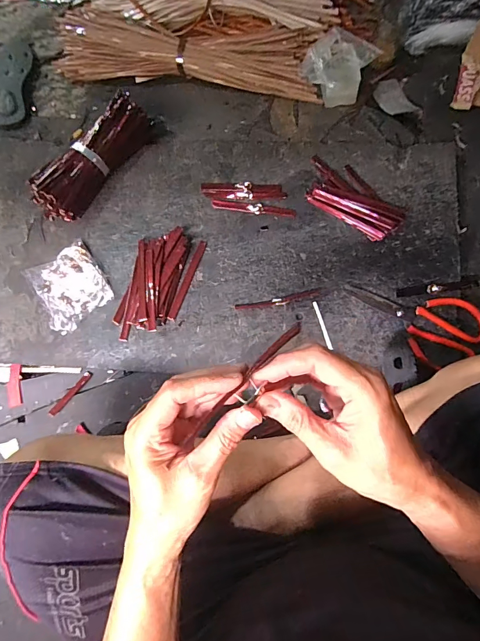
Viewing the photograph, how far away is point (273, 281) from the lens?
621 mm

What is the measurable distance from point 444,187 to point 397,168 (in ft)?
0.269

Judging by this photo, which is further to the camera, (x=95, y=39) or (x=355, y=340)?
(x=95, y=39)

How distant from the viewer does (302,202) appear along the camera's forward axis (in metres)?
0.646

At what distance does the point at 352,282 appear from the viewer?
23.86 inches

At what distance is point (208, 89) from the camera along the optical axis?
78.2 centimetres

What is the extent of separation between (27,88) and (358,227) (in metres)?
0.733

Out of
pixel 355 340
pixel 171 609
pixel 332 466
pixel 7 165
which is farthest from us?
pixel 7 165

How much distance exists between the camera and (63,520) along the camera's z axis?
37.4 centimetres

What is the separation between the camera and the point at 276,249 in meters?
0.634

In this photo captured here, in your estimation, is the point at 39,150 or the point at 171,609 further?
the point at 39,150

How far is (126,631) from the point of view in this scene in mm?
269

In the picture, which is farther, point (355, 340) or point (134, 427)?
point (355, 340)

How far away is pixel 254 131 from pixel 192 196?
0.574ft

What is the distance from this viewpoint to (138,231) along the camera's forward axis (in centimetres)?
65.9

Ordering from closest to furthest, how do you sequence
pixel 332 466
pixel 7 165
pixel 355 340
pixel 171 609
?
pixel 332 466
pixel 171 609
pixel 355 340
pixel 7 165

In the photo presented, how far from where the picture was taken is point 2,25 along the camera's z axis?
83.9 centimetres

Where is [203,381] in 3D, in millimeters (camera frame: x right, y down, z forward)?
(-25, 42, 257)

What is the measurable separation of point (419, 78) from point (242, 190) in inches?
16.18

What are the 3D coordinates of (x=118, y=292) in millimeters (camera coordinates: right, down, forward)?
(-206, -47, 634)

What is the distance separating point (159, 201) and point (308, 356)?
1.696ft

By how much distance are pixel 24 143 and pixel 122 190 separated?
0.761ft

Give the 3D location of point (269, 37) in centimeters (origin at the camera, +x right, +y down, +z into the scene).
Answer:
(5.7, -54.6, 72.2)
